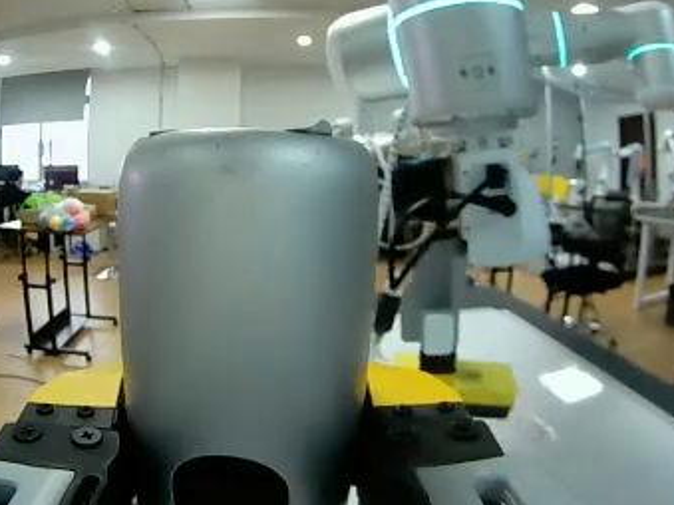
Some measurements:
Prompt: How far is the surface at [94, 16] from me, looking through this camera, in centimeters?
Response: About 313.3 centimeters

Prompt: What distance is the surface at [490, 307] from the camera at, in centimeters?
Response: About 77.0 centimeters

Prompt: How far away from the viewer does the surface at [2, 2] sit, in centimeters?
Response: About 231.6 centimeters

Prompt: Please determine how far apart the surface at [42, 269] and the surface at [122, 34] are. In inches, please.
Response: About 100.8 inches

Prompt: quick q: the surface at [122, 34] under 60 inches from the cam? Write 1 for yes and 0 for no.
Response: 0

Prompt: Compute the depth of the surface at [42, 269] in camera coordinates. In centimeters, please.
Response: About 328.2 centimeters

